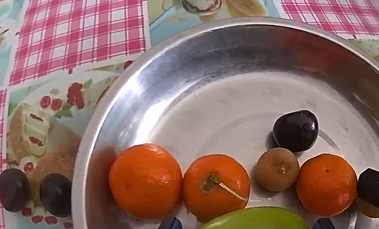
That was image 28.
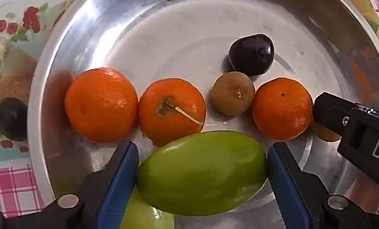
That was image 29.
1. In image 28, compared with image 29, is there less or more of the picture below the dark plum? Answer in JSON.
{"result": "less"}
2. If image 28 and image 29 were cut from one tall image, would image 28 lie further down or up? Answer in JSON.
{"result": "up"}
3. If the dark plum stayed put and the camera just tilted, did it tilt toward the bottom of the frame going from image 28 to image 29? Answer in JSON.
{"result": "yes"}
